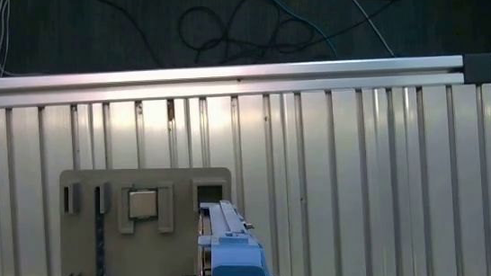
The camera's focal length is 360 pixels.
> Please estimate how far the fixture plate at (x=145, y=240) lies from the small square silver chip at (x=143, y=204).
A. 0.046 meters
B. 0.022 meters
A
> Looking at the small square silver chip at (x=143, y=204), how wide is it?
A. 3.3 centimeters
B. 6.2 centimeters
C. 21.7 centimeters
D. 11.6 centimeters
A
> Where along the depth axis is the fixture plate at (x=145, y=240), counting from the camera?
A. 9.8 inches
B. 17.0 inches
B
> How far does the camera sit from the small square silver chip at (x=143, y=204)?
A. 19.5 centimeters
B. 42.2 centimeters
B
